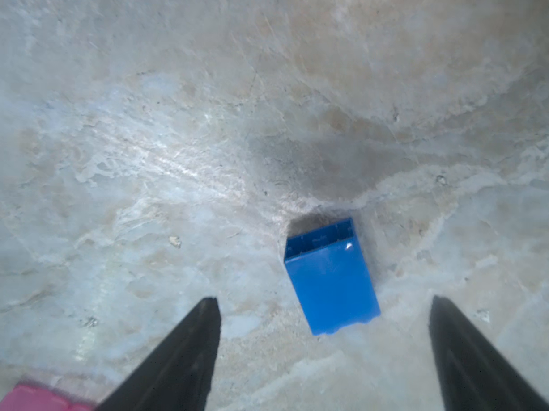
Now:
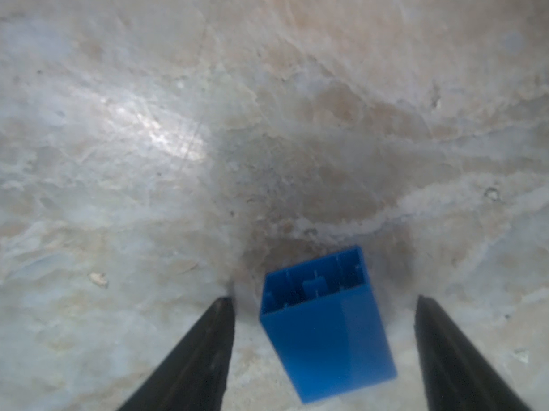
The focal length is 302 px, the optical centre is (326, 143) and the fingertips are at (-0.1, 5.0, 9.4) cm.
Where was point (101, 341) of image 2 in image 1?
[170, 291]
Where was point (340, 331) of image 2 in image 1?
[338, 273]
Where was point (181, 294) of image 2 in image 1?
[229, 254]
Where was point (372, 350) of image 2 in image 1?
[362, 292]
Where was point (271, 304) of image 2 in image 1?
[291, 252]
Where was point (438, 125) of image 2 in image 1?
[398, 132]
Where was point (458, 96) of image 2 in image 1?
[410, 113]
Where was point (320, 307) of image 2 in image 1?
[324, 255]
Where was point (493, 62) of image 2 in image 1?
[430, 91]
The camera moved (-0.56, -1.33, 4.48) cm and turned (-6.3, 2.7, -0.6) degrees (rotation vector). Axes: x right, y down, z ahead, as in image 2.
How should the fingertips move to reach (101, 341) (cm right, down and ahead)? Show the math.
Match in image 1: (170, 291)
Lens distortion: small
Without the rotation = (170, 291) rotated by (6.3, -2.7, 0.6) degrees = (158, 253)
Shift in y = 253 − 341 = -88 px
Pixels from centre = 253 − 143 = 110 px
Depth = (focal length × move down − pixels from centre × move ahead) ÷ shift = (302 × (-1.33) − 110 × 4.48) ÷ (-88) = (-401.66 − 492.8) ÷ (-88) = -894.46 ÷ (-88) = 10.2 cm
Right of the camera ≈ -7.6 cm
Down from the camera ≈ 6.3 cm
Offset = (right, down, depth) − fingertips = (-7.6, 6.3, 10.2) − (-0.1, 5.0, 9.4) = (-7.5, 1.3, 0.8) cm
Is that point where the fingertips would close? no
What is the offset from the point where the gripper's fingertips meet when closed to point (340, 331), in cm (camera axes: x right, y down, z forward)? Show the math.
Match in image 1: (338, 273)
Lens distortion: small
Without the rotation = (338, 273) rotated by (6.3, -2.7, 0.6) degrees = (322, 235)
Shift in y = 235 − 331 = -96 px
Pixels from centre = 235 − 143 = 92 px
Depth = (focal length × move down − pixels from centre × move ahead) ÷ shift = (302 × (-1.33) − 92 × 4.48) ÷ (-96) = (-401.66 − 412.16) ÷ (-96) = -813.82 ÷ (-96) = 8.5 cm
Right of the camera ≈ 0.4 cm
Down from the camera ≈ 5.0 cm
Offset = (right, down, depth) − fingertips = (0.4, 5.0, 8.5) − (-0.1, 5.0, 9.4) = (0.5, 0.0, -0.9) cm
Is that point where the fingertips would close? yes
